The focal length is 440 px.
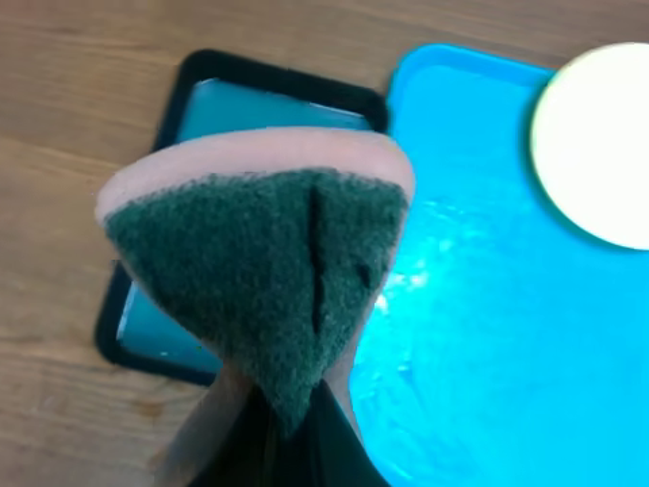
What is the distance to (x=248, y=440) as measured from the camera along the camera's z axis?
0.07 m

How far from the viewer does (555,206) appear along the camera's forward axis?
423 millimetres

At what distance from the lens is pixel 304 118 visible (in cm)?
40.5

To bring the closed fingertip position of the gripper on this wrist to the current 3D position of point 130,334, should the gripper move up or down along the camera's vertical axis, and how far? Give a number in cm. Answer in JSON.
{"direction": "down", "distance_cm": 4.1}

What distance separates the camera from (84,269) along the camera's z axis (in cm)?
35.7

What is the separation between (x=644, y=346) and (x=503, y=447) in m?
0.16

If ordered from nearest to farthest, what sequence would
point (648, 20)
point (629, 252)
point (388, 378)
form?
1. point (388, 378)
2. point (629, 252)
3. point (648, 20)

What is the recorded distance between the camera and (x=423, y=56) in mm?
430

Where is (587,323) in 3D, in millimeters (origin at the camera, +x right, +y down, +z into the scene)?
(232, 71, 406)

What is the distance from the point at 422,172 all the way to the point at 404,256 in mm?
81

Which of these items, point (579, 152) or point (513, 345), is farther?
point (579, 152)

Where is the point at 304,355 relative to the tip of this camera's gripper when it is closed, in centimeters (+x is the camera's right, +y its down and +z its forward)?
(0.5, -1.3, -1.4)

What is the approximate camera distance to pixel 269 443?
67 mm

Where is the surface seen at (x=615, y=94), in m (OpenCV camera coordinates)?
(0.276, -0.142, 0.438)

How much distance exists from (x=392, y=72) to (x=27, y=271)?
14.88 inches

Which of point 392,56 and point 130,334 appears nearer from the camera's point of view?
point 130,334

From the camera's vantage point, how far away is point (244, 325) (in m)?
0.08

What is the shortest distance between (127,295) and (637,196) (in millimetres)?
466

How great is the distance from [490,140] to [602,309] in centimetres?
18.3

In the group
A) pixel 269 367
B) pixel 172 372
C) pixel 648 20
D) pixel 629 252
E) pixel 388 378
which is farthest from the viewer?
pixel 648 20

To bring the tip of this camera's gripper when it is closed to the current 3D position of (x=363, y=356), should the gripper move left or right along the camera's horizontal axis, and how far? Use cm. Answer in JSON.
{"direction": "right", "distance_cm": 4.0}

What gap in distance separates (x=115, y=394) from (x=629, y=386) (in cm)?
43.7

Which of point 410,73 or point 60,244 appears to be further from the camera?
point 410,73

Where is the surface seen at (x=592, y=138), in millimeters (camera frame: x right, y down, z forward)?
(252, -99, 432)

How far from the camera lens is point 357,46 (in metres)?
0.43

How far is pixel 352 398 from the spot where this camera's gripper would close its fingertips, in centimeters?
28.6

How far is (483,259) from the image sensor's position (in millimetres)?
405
